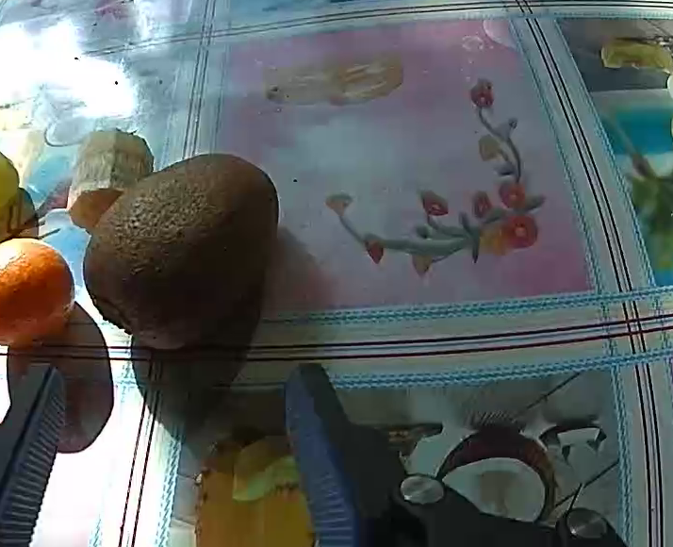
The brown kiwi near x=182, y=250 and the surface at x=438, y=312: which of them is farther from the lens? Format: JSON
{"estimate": "surface at x=438, y=312"}
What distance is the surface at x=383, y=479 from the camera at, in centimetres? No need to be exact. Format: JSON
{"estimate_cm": 9}
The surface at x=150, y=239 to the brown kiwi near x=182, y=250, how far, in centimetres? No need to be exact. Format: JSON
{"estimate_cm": 1}
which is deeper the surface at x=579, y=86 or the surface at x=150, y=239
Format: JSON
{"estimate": "surface at x=579, y=86"}
